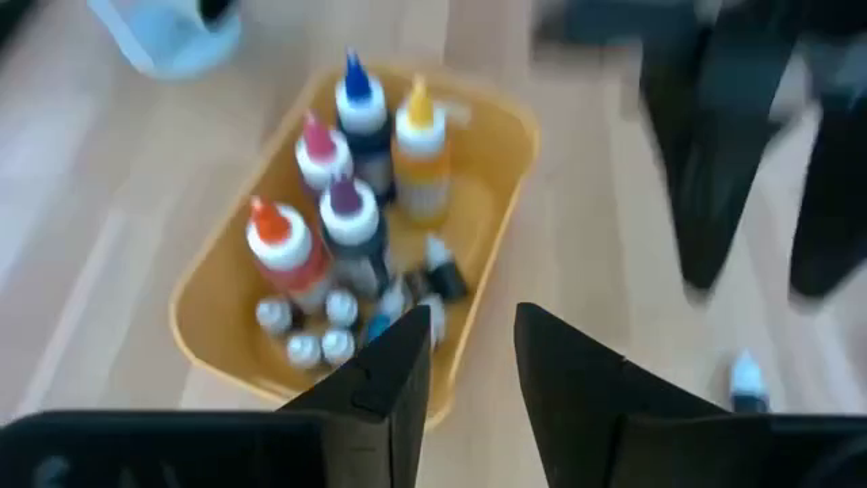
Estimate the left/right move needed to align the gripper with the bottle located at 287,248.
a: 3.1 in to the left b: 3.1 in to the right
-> a: 3.1 in to the left
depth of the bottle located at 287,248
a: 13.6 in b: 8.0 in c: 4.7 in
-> b: 8.0 in
